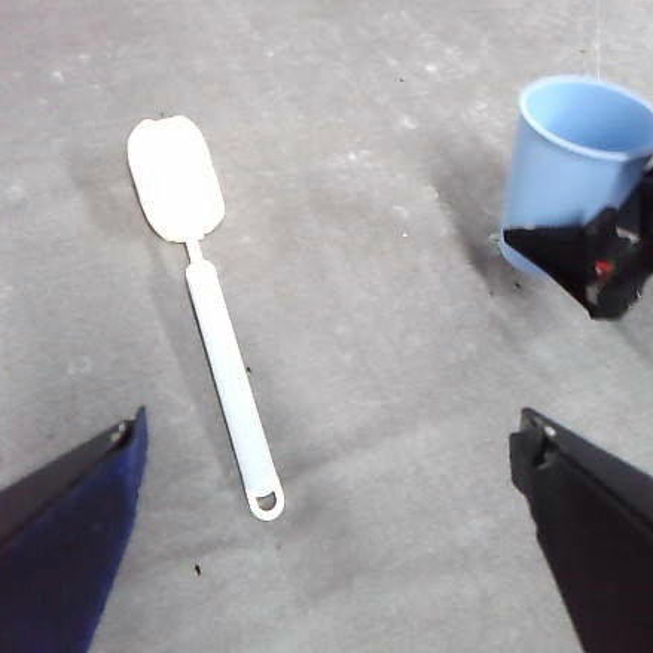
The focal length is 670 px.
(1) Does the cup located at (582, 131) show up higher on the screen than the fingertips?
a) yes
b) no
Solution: a
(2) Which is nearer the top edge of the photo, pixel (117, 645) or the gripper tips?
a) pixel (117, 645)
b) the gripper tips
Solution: b
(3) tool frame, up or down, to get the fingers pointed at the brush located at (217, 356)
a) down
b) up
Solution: a
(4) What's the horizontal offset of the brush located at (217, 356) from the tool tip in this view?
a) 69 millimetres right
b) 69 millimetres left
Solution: b
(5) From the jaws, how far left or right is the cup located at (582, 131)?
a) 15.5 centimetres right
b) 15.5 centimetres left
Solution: a
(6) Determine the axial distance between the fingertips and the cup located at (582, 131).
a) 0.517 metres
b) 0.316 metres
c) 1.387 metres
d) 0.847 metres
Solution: b
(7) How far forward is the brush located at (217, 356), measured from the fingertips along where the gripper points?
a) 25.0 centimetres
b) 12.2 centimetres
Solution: a
